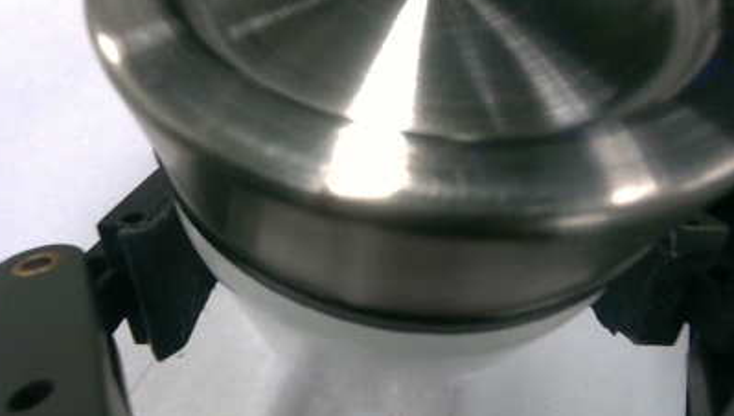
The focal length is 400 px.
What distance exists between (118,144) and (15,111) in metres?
0.063

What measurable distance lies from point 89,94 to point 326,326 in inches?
9.07

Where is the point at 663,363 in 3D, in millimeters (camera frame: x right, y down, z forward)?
(129, 68, 175)

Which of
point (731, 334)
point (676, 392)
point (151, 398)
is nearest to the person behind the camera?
point (731, 334)

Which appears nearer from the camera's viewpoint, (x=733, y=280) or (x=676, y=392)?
(x=733, y=280)

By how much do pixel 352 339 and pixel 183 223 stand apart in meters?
0.041

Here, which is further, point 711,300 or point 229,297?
point 229,297

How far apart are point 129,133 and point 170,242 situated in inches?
6.54

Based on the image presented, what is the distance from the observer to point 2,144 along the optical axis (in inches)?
7.85

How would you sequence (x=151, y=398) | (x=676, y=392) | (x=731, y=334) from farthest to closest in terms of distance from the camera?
(x=676, y=392)
(x=151, y=398)
(x=731, y=334)

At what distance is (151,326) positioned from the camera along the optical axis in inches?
3.01

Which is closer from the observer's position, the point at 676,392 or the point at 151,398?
the point at 151,398

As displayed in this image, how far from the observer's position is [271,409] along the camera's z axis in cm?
15.1

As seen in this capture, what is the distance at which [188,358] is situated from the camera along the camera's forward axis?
158 mm

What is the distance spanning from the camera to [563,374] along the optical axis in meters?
0.168

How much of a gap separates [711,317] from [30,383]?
0.335ft

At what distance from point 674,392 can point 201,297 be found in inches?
7.64

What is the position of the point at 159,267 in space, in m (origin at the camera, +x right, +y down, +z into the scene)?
(-0.039, 0.011, 0.073)

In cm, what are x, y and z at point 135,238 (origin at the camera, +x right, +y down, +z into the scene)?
(-4.1, 0.5, 6.9)

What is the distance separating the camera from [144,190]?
3.20 inches

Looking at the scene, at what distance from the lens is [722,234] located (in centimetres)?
7.1

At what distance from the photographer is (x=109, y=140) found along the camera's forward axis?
0.206 meters

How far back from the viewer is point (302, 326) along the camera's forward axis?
0.070m
